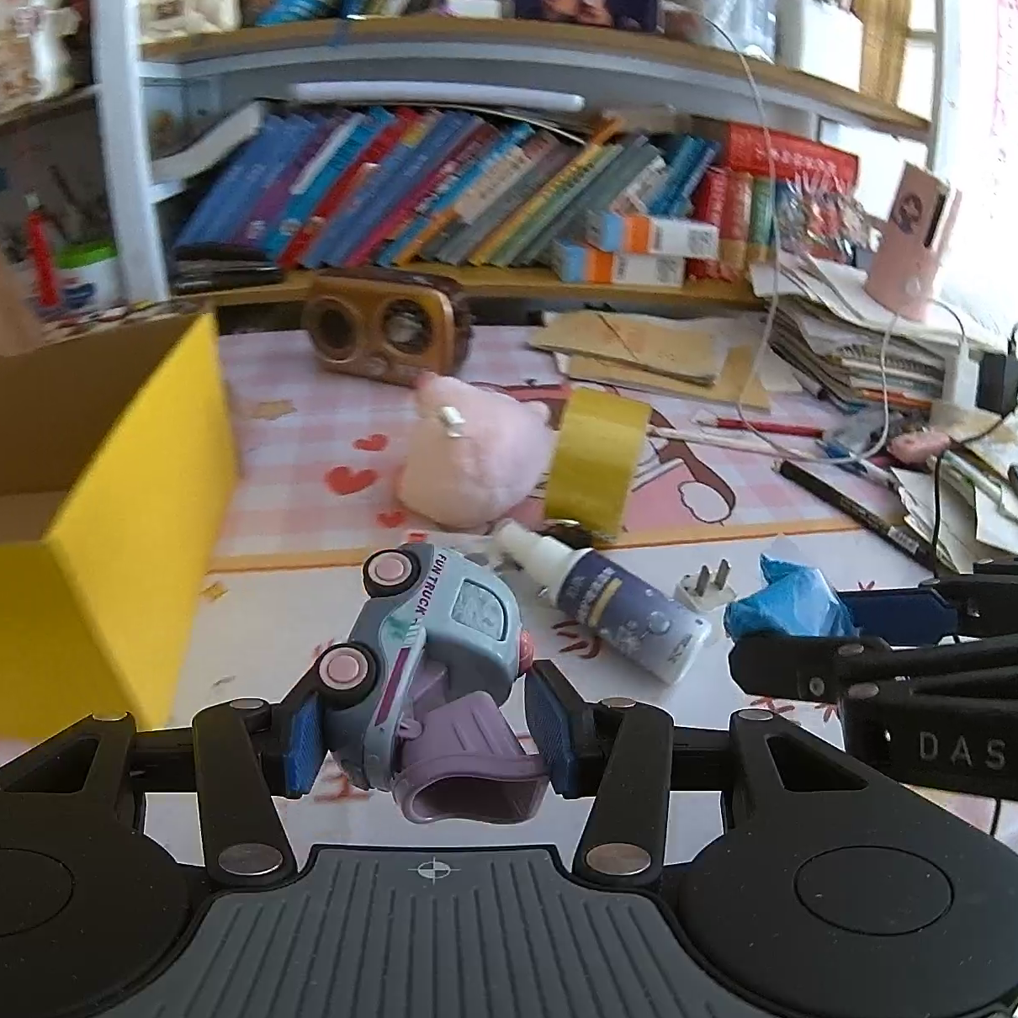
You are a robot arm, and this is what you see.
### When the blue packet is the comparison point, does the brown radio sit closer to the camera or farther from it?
Farther

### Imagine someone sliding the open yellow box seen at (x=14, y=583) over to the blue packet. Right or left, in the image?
Right

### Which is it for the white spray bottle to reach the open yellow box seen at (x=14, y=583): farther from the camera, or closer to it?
Closer

